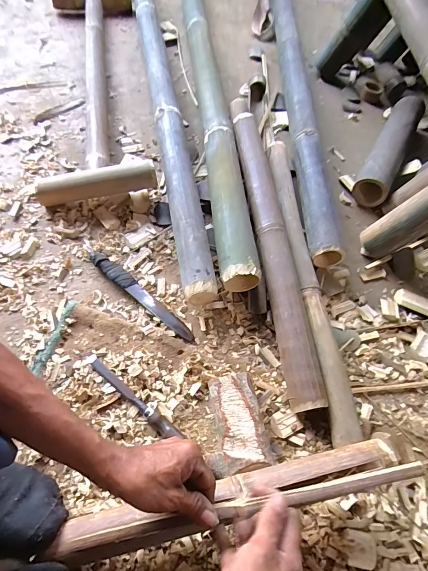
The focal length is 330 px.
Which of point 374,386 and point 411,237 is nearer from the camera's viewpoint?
point 374,386

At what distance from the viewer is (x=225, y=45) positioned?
43.62 inches

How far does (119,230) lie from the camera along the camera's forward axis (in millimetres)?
691

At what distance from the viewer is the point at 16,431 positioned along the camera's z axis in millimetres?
297

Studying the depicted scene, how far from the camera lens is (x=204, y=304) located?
630mm

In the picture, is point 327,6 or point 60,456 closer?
point 60,456

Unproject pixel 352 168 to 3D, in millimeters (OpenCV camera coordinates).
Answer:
(335, -279, 880)

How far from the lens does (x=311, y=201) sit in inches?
28.22

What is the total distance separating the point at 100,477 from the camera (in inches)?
11.96

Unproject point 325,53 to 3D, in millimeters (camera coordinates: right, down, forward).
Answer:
(304, -640, 1024)

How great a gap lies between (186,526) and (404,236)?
626 mm

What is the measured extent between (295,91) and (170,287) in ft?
1.97

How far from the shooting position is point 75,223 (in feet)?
2.23

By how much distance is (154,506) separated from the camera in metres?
0.31

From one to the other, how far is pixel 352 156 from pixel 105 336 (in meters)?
0.74

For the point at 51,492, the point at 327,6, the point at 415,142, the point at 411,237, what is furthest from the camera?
the point at 327,6

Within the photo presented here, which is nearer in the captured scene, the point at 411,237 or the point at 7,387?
the point at 7,387

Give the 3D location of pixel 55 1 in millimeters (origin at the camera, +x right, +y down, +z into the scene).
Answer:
(-458, -806, 990)

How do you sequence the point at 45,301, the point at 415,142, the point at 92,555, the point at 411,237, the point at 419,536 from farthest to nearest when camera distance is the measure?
the point at 415,142
the point at 411,237
the point at 45,301
the point at 419,536
the point at 92,555

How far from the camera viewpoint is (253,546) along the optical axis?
0.930 feet

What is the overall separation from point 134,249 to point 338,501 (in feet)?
1.83

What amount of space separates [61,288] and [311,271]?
47.3 cm

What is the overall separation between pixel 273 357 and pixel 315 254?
213 millimetres
